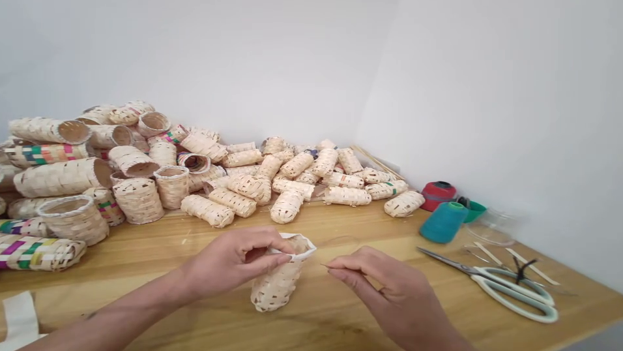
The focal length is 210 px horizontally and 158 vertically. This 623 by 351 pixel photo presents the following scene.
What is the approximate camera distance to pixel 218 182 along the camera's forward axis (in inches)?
19.01

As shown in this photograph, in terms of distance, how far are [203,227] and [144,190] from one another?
14.5 cm

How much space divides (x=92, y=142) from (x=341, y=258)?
1.831 feet

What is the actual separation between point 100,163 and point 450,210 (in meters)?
0.68

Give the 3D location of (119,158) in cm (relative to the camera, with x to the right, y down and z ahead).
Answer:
(-37.9, -4.5, 35.5)

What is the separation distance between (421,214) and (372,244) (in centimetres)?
21.8

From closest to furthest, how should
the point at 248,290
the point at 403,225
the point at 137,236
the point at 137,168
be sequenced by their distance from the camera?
the point at 248,290
the point at 137,236
the point at 137,168
the point at 403,225

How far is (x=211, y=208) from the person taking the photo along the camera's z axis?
0.39 metres

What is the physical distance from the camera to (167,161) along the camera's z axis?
436mm

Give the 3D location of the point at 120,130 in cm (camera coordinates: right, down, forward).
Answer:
(-45.0, -14.2, 42.1)

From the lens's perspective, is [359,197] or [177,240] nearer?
[177,240]

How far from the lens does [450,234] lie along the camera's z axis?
44.6cm

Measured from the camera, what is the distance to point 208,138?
0.50m

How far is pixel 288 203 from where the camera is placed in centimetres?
44.1

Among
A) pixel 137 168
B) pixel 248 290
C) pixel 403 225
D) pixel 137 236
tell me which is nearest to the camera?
pixel 248 290

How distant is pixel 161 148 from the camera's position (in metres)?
0.45

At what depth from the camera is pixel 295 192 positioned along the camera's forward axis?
491mm

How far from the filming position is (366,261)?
8.25 inches

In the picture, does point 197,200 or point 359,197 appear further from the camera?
point 359,197

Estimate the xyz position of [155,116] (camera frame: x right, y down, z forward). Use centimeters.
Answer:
(-41.1, -20.5, 48.3)

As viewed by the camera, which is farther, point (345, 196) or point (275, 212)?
point (345, 196)

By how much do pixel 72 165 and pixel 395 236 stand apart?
2.119 ft

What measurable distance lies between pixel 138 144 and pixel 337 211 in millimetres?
549
